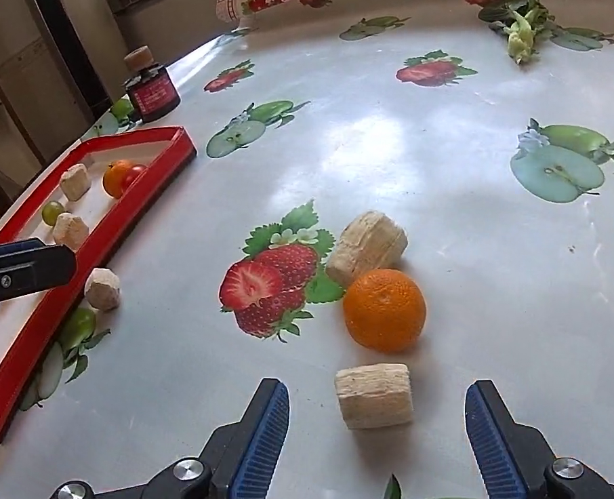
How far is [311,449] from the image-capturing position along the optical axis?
0.15 m

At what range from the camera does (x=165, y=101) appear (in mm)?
474

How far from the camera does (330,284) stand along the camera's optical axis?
0.695 ft

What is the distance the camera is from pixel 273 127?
0.35 meters

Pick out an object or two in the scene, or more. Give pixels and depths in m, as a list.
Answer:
- pale block (367,249): 0.189 m

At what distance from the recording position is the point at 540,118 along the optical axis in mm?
258

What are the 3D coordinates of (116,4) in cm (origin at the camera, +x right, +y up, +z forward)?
(-103.9, 127.4, 174.5)

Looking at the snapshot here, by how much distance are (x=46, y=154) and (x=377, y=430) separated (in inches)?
89.19

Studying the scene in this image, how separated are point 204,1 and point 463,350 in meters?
1.88

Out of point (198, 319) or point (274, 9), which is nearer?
point (198, 319)

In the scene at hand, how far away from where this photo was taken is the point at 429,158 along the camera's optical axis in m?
0.26

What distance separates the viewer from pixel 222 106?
0.43 meters

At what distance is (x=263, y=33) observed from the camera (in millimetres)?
619

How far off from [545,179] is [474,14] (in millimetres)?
361

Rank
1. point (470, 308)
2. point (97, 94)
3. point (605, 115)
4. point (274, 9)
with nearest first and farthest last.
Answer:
point (470, 308)
point (605, 115)
point (274, 9)
point (97, 94)

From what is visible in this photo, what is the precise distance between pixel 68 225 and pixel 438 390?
30.2 centimetres

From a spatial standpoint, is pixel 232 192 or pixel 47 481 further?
pixel 232 192

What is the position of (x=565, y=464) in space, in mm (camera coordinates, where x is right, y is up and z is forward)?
(52, -44, 65)
